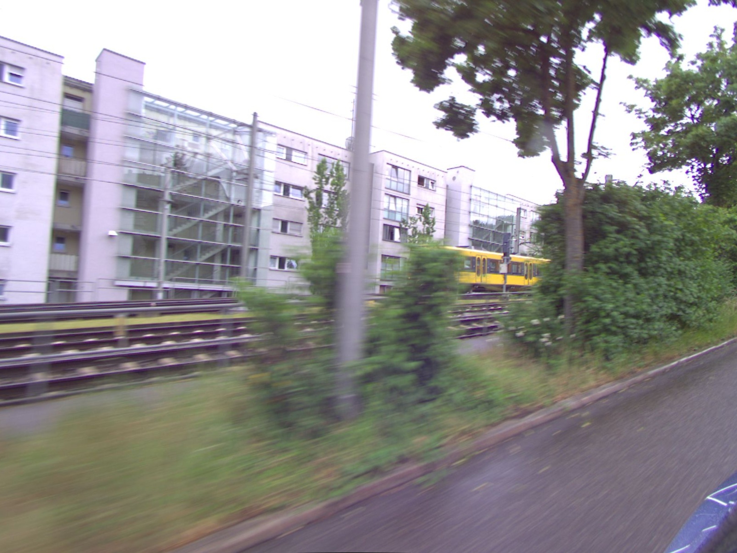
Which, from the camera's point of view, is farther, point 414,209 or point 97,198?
point 414,209

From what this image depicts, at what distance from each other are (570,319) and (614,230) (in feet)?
5.37

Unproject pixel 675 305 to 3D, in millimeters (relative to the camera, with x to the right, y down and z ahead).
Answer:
(6119, 558, 9349)

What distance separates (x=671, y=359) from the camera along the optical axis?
7737 millimetres

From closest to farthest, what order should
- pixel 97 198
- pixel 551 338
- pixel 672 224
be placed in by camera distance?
pixel 551 338 → pixel 672 224 → pixel 97 198

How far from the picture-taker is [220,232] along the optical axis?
104ft

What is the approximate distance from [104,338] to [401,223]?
32486 mm

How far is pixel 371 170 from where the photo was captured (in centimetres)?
434

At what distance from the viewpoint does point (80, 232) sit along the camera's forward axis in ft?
86.4

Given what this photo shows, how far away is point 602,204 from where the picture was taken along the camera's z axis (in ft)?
26.4

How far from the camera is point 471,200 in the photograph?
49207mm

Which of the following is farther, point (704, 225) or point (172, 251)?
point (172, 251)

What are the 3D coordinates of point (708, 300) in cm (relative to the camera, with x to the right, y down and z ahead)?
(770, 52, 1063)

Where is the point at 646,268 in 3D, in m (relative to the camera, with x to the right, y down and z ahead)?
(5.00, -0.14, 8.40)

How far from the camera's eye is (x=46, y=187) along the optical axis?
24.3m

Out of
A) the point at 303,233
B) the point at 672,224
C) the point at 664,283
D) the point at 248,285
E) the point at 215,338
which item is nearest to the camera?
the point at 248,285

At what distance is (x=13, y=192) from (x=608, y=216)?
27.5 metres

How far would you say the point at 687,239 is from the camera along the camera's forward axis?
9.23m

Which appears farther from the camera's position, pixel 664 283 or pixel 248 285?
pixel 664 283

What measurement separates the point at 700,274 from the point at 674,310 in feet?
4.43

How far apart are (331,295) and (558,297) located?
519cm

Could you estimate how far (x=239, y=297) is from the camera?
4294 millimetres

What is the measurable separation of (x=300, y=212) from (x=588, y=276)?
29.3 m
